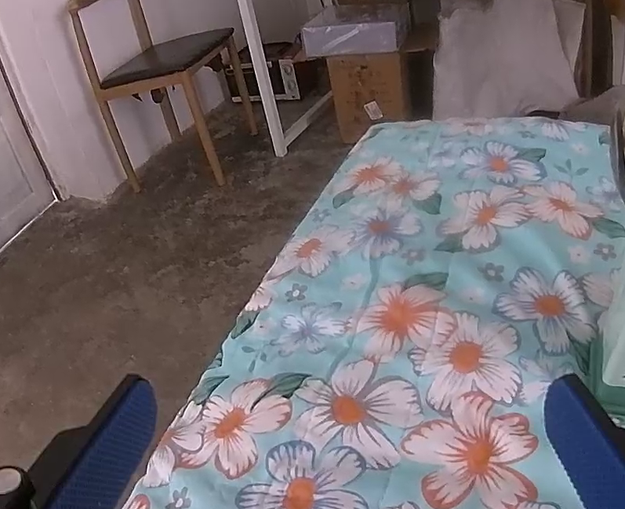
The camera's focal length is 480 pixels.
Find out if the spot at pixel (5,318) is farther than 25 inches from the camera Yes.
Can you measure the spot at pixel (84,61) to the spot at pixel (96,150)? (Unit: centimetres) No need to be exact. 33 centimetres.
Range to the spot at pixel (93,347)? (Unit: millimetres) 1073 millimetres.
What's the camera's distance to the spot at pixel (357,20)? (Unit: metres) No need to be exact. 1.33 metres.
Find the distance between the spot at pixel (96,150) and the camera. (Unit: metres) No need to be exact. 1.59 metres.
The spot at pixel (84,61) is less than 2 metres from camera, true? Yes.
